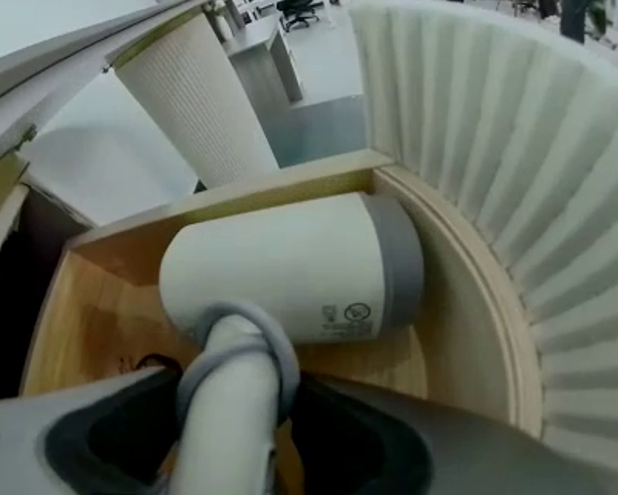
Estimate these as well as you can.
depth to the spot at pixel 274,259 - 3.7 inches
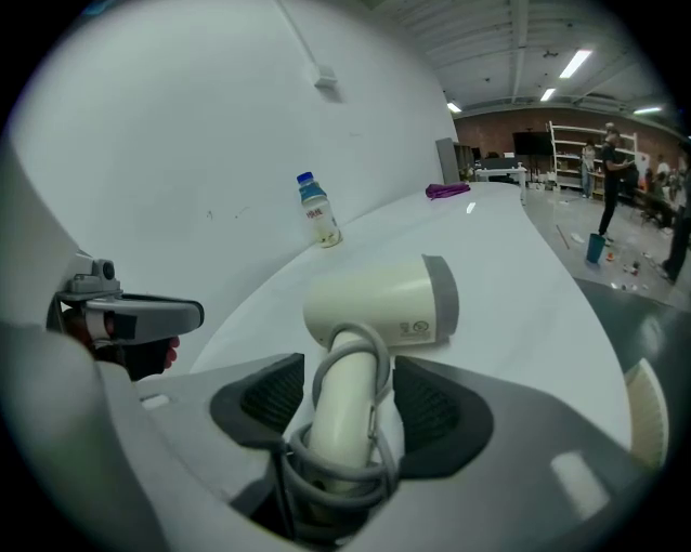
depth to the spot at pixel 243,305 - 13.1 inches
